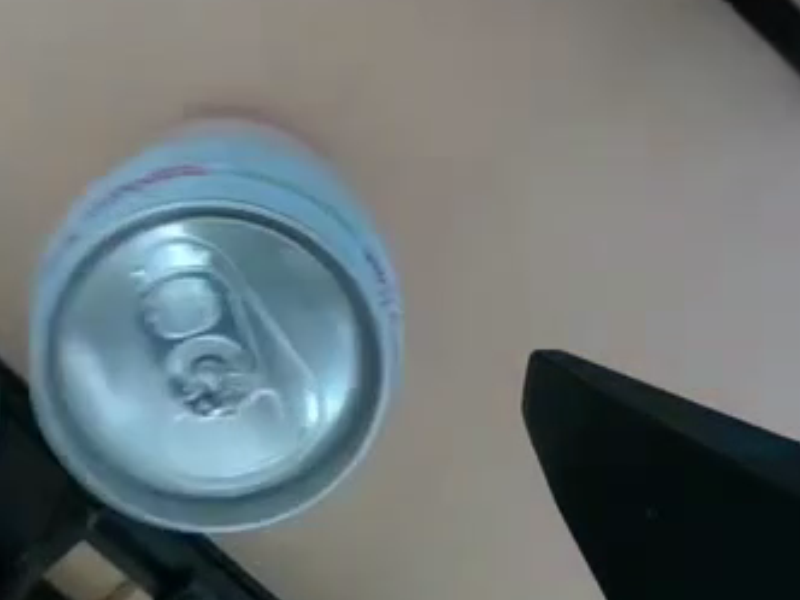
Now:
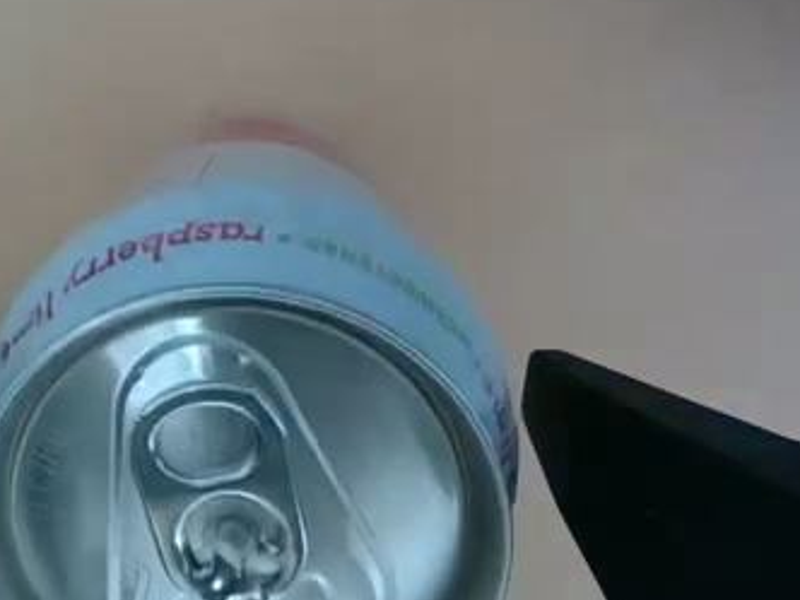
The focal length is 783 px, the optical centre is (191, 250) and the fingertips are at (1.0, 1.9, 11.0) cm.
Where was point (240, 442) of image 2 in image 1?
[210, 305]
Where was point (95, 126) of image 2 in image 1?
[107, 102]
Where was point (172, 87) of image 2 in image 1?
[168, 77]
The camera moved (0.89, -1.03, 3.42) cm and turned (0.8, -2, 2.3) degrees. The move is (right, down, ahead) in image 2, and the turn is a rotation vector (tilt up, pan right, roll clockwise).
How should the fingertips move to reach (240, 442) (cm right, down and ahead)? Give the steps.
In image 1: (210, 305)
Lens distortion: small
Corrected for the turn = (210, 305) rotated by (-0.8, 2, -2.3) degrees = (240, 315)
Disparity in y = 315 − 442 = -127 px
Pixels from centre = 315 − 250 = 65 px
Depth = (focal length × move down − pixels from centre × move ahead) ÷ disparity = (783 × (-1.03) − 65 × 3.42) ÷ (-127) = (-806.49 − 222.3) ÷ (-127) = -1028.79 ÷ (-127) = 8.1 cm
Right of the camera = (x − centre x) × depth ÷ focal length = (240 − 191) × 8.1 ÷ 783 = 0.5 cm
Down from the camera = (y − centre y) × depth ÷ focal length = (442 − 250) × 8.1 ÷ 783 = 2.0 cm
Offset = (right, down, depth) − fingertips = (0.5, 2.0, 8.1) − (1.0, 1.9, 11.0) = (-0.5, 0.1, -2.9) cm
Between the fingers? maybe
